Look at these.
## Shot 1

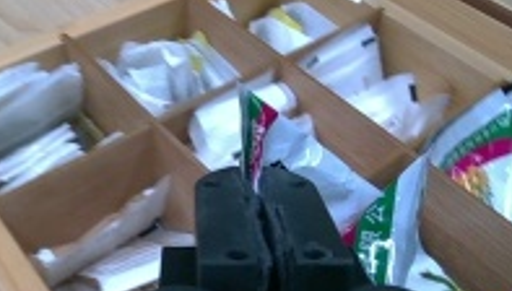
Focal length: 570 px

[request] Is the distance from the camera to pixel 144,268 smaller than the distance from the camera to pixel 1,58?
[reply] yes
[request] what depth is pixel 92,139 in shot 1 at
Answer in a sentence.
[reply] That's 0.258m.
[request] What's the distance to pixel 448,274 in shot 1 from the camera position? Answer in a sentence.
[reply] I'd estimate 0.232m.
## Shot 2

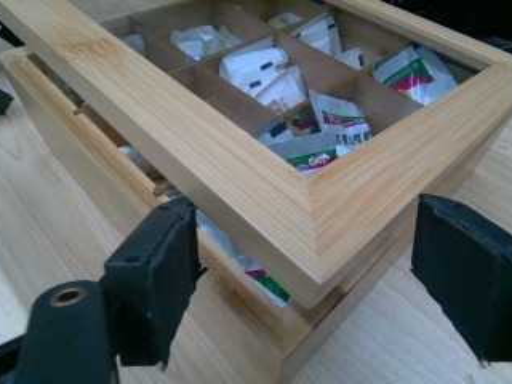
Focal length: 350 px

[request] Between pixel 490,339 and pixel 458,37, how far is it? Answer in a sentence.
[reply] It comes to 0.238m.
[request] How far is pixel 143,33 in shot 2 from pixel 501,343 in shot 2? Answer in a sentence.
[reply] The distance is about 0.243m.
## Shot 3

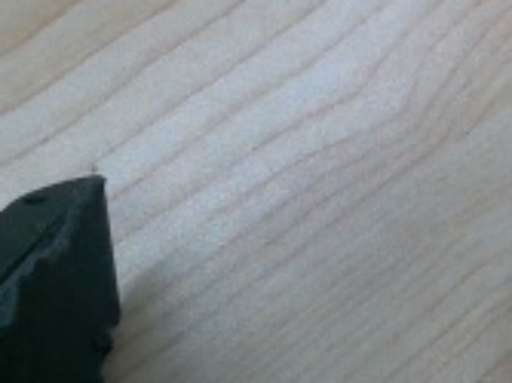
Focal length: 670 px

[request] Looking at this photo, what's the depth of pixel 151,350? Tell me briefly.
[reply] Approximately 0.099m.
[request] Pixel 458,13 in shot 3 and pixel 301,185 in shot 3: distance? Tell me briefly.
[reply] approx 0.047m
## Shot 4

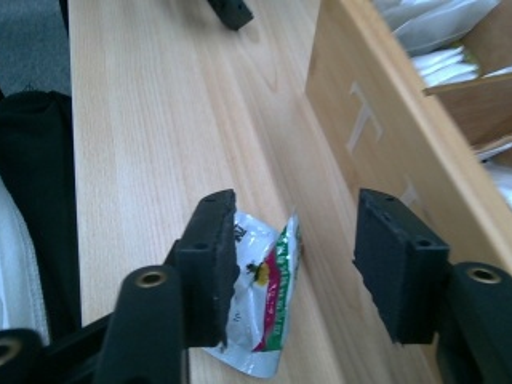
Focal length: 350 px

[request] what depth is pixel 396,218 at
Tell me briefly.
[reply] Around 0.081m.
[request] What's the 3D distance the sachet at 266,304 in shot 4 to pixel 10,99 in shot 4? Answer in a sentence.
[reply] They're about 0.278m apart.
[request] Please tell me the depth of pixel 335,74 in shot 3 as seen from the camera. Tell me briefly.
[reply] Maybe 0.121m.
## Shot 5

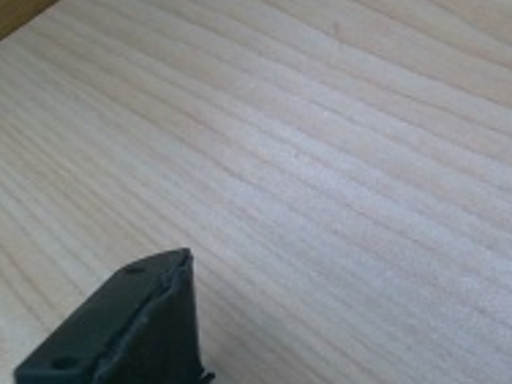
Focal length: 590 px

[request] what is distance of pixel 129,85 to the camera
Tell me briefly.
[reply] About 0.145m from the camera.
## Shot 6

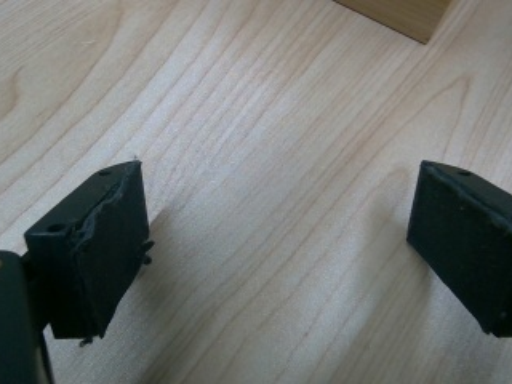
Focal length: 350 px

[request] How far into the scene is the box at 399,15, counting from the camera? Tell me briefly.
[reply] Around 0.130m.
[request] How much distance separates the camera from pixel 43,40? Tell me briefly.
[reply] Looks like 0.133m.
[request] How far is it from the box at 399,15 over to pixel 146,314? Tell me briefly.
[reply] Close to 0.135m.
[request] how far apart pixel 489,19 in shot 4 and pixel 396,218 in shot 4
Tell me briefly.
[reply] Looks like 0.149m.
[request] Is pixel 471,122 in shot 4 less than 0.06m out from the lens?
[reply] no
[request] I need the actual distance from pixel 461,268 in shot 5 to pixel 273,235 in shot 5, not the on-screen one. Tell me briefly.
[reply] Around 0.037m, point to point.
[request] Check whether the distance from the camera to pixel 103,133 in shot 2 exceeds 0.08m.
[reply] yes
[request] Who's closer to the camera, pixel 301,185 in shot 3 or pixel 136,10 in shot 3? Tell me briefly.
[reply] Going with pixel 301,185 in shot 3.
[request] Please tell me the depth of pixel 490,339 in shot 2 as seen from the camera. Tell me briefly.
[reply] Estimated at 0.066m.
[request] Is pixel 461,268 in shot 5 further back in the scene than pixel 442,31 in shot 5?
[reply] no
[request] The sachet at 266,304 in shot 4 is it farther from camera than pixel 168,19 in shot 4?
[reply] no
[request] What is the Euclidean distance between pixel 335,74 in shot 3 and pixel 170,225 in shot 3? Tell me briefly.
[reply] 0.040m
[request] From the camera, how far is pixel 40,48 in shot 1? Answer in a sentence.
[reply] It's roughly 0.245m from the lens.
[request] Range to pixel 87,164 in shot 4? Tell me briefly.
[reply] Estimated at 0.197m.
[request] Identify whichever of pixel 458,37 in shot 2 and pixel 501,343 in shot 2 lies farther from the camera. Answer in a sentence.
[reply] Pixel 458,37 in shot 2 is further away.
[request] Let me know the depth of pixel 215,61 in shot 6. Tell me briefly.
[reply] Maybe 0.129m.
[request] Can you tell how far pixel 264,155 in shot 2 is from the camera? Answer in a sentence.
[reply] Pixel 264,155 in shot 2 sits about 0.104m away.
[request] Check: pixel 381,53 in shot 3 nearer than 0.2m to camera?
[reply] yes
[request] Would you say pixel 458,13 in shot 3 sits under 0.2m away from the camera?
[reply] yes
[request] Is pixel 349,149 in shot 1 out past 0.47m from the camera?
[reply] no
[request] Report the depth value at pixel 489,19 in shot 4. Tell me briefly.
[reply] Around 0.166m.
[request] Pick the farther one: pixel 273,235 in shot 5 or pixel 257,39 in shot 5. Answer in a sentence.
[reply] That's pixel 257,39 in shot 5.
